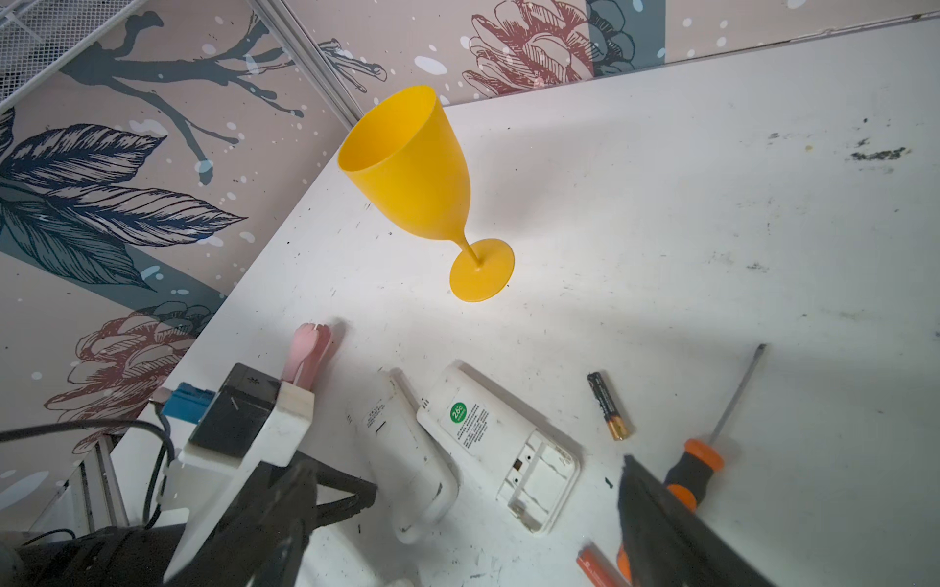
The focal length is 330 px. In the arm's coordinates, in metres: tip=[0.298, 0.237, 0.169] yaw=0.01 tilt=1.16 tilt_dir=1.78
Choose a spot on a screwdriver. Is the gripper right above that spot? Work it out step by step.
Screwdriver: at (687, 480)
Going straight down, the gripper lands at: (571, 519)
Gap right in the image ≈ 0.069 m
Gap up in the image ≈ 0.013 m
Image right, in the arm's axes = (cos(yaw), sin(yaw)) = (cos(0.01), sin(0.01)) = (1.000, 0.010)
Image up, in the arm's axes = (-sin(yaw), cos(yaw)) = (-0.010, 1.000)
Move = gap right × image right + gap up × image up = 0.069 × (1.000, 0.010) + 0.013 × (-0.010, 1.000) = (0.069, 0.014) m
Goal = tip + move = (0.298, 0.237) + (0.069, 0.014) = (0.367, 0.251) m
Distance to move = √(0.069² + 0.014²) = 0.070 m
Lined up (within 0.02 m)? 0.070 ≥ 0.02, so no
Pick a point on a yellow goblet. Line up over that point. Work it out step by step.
Yellow goblet: at (403, 160)
Going straight down, the gripper lands at: (571, 519)
Gap right in the image ≈ -0.041 m
Gap up in the image ≈ 0.169 m
Image right, in the arm's axes = (cos(yaw), sin(yaw)) = (cos(0.01), sin(0.01)) = (1.000, 0.010)
Image up, in the arm's axes = (-sin(yaw), cos(yaw)) = (-0.010, 1.000)
Move = gap right × image right + gap up × image up = -0.041 × (1.000, 0.010) + 0.169 × (-0.010, 1.000) = (-0.043, 0.169) m
Goal = tip + move = (0.298, 0.237) + (-0.043, 0.169) = (0.255, 0.406) m
Distance to move = √((-0.043)² + 0.169²) = 0.174 m
Lined up already (within 0.02 m)? 0.174 ≥ 0.02, so no
